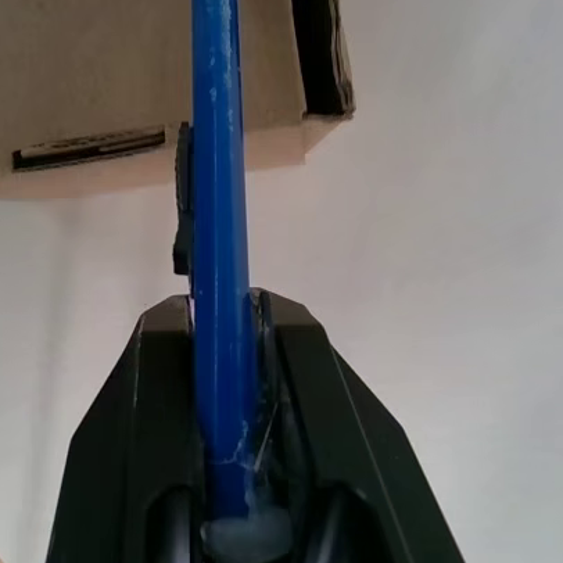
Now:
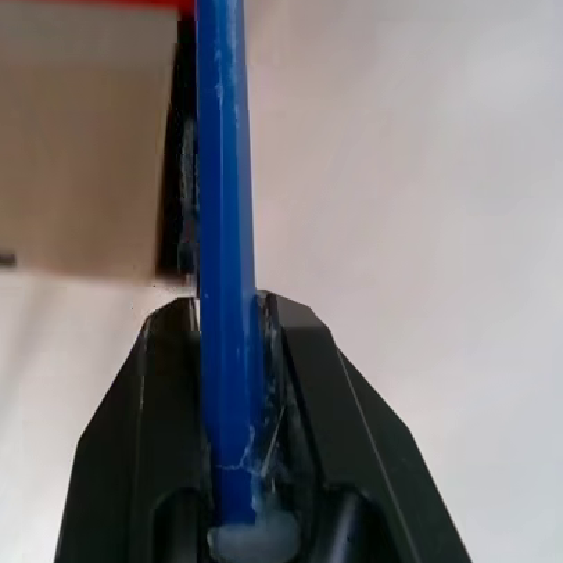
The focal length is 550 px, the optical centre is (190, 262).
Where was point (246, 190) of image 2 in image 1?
on the gripper
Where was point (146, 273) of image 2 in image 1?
[297, 120]
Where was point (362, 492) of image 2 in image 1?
on the gripper
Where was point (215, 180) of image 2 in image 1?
on the gripper
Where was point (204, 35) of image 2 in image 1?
on the gripper
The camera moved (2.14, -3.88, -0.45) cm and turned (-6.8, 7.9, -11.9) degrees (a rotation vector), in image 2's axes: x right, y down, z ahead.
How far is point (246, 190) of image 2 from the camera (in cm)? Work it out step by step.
Match in image 1: it moves with the camera, so can't triangulate
Estimated depth: about 7.5 cm
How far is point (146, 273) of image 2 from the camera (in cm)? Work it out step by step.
Match in image 1: (297, 120)
Lens distortion: small
Corrected for the turn = (297, 120) rotated by (6.8, -7.9, 11.9) degrees = (257, 70)
Shift in y = 70 - 273 = -203 px
Pixels from centre = 70 - 262 = -192 px
Depth = (focal length * move down - pixels from centre * move ahead) / shift = (550 * (-3.88) - (-192) * (-0.45)) / (-203) = (-2134 - 86.4) / (-203) = -2220.4 / (-203) = 10.9 cm
